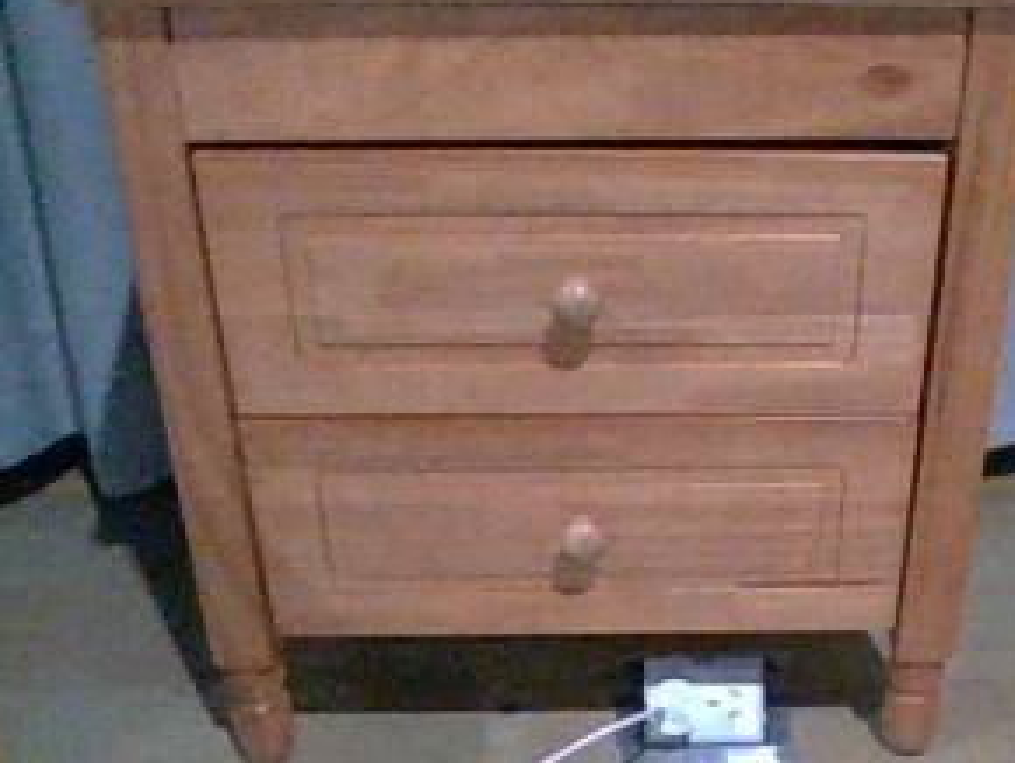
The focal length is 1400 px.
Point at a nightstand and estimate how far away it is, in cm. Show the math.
Pixel: (572, 197)
Endpoints: (143, 315), (1001, 301)
Apparent span = √((1001 - 143)² + (315 - 301)²) = 858 px
True span ≈ 42.4 cm
Depth = focal length · true span / apparent span = 1400 · 42.4 / 858 = 69.2 cm
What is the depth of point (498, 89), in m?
0.631
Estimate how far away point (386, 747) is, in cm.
89.1
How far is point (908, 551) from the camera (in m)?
0.775
